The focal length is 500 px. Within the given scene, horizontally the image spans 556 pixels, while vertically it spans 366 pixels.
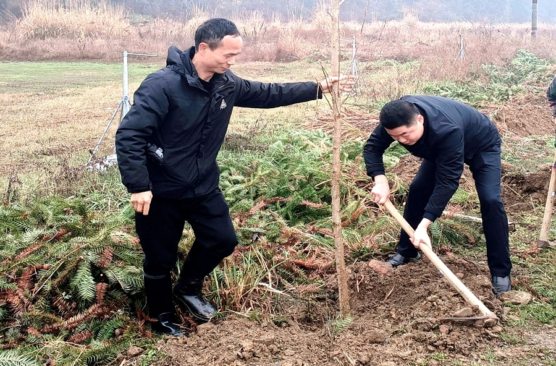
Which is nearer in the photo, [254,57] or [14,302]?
[14,302]

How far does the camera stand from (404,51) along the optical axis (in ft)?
73.1

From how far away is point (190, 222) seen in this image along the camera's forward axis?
316cm

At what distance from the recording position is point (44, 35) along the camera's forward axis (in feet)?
71.3

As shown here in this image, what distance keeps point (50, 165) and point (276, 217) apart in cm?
360

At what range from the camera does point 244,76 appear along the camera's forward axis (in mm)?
15461

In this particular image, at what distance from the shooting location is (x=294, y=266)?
3.99 meters

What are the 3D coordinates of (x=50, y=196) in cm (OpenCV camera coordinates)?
(-218, 13, 480)

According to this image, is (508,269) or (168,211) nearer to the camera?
(168,211)

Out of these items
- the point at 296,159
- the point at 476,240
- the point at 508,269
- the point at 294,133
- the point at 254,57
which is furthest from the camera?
the point at 254,57

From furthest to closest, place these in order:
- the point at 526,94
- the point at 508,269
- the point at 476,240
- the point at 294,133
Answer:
the point at 526,94 > the point at 294,133 > the point at 476,240 > the point at 508,269

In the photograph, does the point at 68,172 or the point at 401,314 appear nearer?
the point at 401,314

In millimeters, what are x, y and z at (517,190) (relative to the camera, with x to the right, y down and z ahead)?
(2720, 88, 5699)

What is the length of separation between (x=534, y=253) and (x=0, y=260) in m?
4.11

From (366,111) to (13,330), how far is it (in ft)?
26.2

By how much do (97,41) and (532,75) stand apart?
1650 cm

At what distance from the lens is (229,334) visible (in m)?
3.08

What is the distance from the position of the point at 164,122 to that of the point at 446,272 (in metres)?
1.87

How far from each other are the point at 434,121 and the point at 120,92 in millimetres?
10802

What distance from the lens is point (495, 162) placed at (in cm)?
350

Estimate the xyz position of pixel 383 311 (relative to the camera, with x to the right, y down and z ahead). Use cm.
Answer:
(71, 86, 337)

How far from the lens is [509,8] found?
62625 millimetres

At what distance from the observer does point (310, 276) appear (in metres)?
3.98
